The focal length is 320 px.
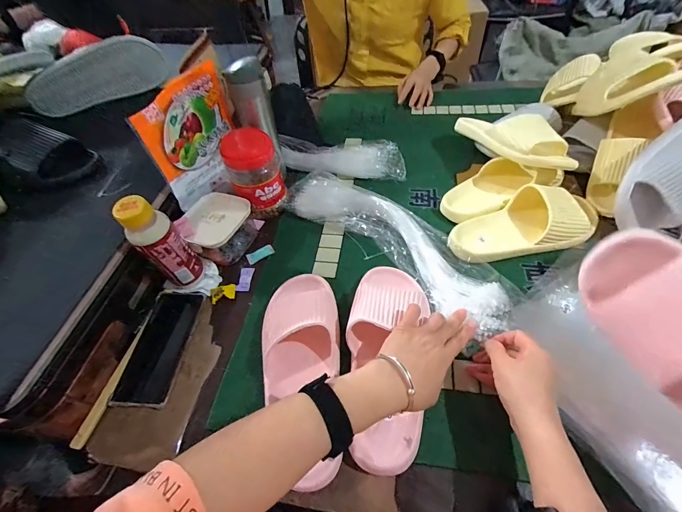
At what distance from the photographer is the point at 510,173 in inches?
23.30

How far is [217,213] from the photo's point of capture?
1.745 ft

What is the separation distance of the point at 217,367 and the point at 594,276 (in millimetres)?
465

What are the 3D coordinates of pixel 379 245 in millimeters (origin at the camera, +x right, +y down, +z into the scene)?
(62, -18, 531)

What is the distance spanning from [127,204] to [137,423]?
0.274 m

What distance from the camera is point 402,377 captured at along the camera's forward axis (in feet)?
1.034

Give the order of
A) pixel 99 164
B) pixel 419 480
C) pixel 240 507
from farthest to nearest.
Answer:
1. pixel 99 164
2. pixel 419 480
3. pixel 240 507

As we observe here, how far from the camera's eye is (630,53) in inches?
21.84

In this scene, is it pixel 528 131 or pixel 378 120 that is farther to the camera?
pixel 378 120

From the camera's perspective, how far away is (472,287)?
449 mm

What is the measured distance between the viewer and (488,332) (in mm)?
403

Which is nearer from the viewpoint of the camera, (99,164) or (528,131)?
(528,131)

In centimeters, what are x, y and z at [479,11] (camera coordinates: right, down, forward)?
(67.6, -119.1, 158.1)

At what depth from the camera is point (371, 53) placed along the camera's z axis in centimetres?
91.7

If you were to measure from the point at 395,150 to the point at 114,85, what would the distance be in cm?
63.4

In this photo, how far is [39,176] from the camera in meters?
0.563

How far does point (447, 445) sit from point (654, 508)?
0.622ft

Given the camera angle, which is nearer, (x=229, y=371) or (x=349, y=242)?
(x=229, y=371)

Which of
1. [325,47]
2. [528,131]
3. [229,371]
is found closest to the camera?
[229,371]

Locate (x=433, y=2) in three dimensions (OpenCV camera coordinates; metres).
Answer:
(0.241, -0.661, 0.847)

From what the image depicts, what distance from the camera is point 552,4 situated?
183.7 cm

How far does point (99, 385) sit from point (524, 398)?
504mm

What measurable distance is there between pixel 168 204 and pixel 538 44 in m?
1.225
